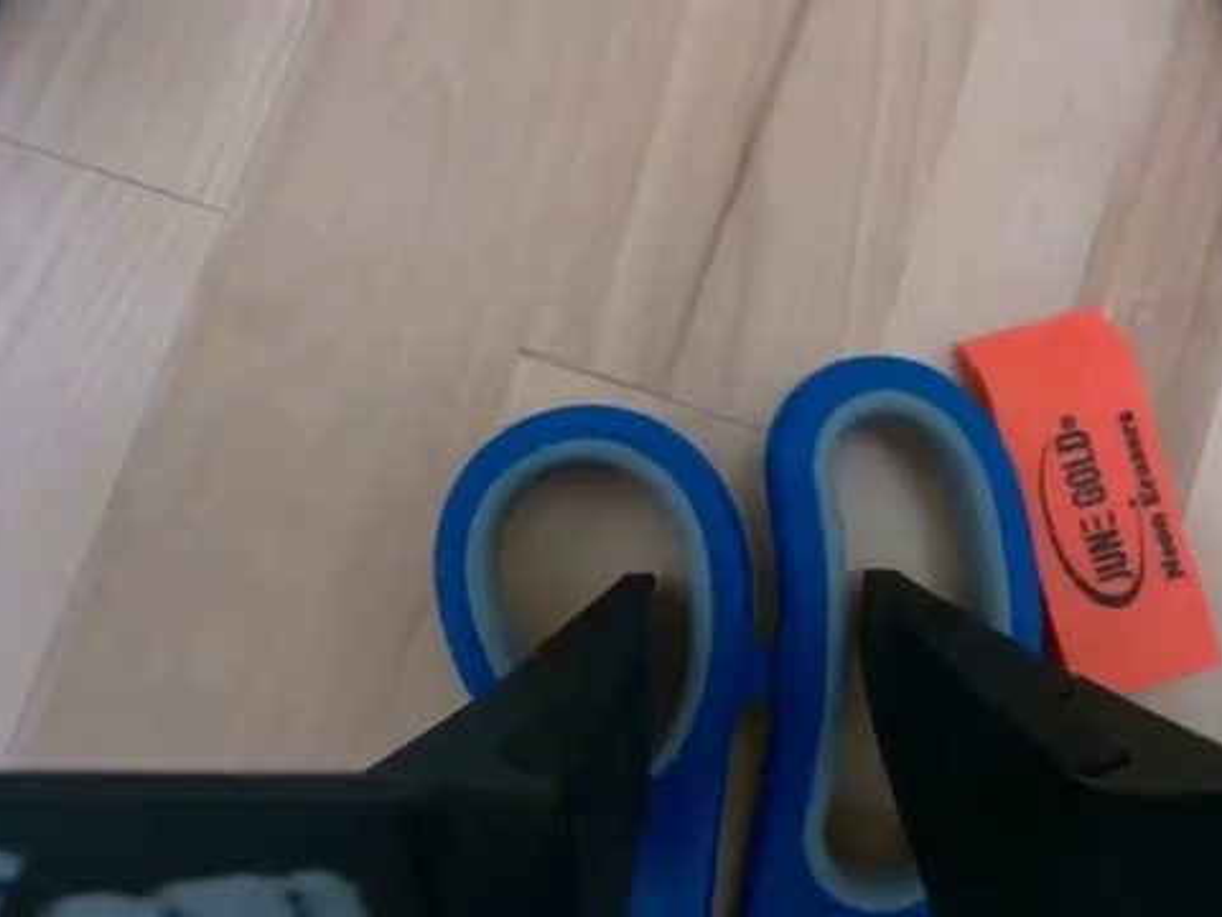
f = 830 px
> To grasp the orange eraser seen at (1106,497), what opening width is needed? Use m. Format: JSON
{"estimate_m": 0.019}
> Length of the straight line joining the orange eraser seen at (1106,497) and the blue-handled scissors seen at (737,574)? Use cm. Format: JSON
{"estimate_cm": 5.0}
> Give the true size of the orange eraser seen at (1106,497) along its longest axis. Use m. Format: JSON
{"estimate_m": 0.048}
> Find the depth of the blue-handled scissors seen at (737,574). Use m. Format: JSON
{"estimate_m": 0.096}
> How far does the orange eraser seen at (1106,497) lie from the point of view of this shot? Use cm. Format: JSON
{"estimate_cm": 10.5}
